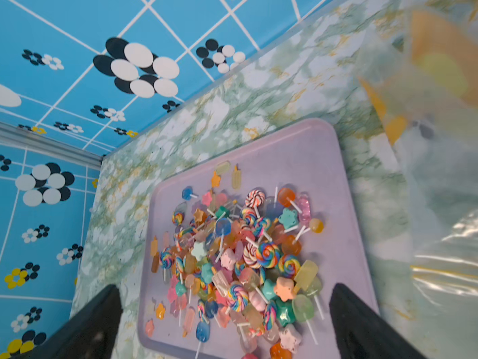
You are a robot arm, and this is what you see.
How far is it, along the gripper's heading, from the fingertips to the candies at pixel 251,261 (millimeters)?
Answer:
127 millimeters
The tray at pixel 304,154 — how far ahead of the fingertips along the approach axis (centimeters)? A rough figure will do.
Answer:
20 centimeters
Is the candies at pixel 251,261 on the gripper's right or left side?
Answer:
Right
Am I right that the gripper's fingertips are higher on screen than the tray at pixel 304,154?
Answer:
No
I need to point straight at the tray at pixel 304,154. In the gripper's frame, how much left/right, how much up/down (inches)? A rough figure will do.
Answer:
Right by 4 inches / down by 1 inch
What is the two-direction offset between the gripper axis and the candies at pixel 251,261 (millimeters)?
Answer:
Right by 36 millimeters / down by 119 millimeters
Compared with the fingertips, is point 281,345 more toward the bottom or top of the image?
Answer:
Bottom
